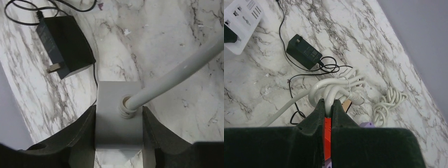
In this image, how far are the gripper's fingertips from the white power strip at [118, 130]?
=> About 2.7 centimetres straight-line.
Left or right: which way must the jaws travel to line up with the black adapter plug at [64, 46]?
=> Pretty sure it's left.
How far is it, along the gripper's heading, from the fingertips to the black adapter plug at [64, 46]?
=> 10.6 centimetres more.
